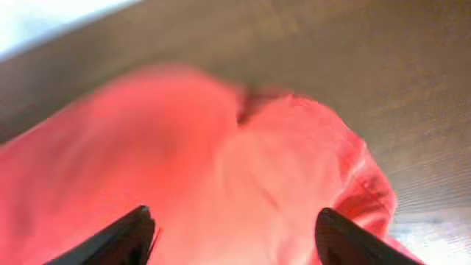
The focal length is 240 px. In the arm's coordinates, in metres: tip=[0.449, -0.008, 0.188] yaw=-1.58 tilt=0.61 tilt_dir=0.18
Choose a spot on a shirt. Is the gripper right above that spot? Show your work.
Shirt: pixel (185, 162)
Where the gripper would land: (254, 188)
Offset right in the picture ≈ -0.087 m
Offset up in the picture ≈ 0.031 m
Picture right, in the arm's axes = (cos(yaw), sin(yaw)) = (cos(-1.58), sin(-1.58)) = (-0.009, -1.000)
Picture up, in the arm's axes = (-sin(yaw), cos(yaw)) = (1.000, -0.009)
Move = offset right × picture right + offset up × picture up = -0.087 × (-0.009, -1.000) + 0.031 × (1.000, -0.009) = (0.032, 0.087) m
New position = tip + move = (0.449, -0.008) + (0.032, 0.087) = (0.481, 0.079) m
Length of the move = √(0.032² + 0.087²) = 0.093 m
Lined up (within 0.02 m)? 0.093 ≥ 0.02, so no
